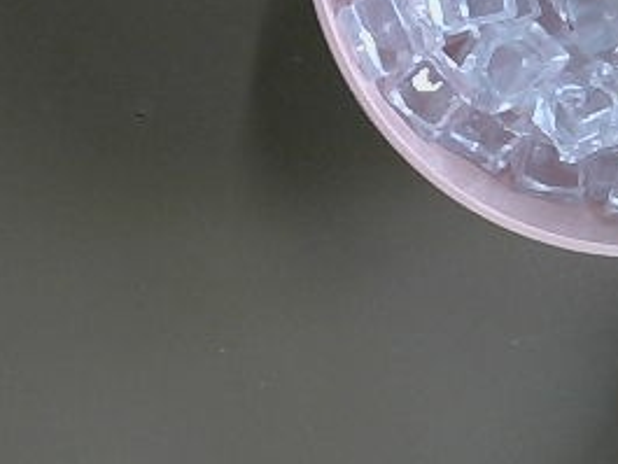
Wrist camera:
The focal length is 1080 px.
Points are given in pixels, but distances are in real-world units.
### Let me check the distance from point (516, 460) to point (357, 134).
About 14.2 centimetres.

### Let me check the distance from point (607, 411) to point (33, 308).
About 22.5 centimetres.

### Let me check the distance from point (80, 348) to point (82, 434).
About 3.4 centimetres.

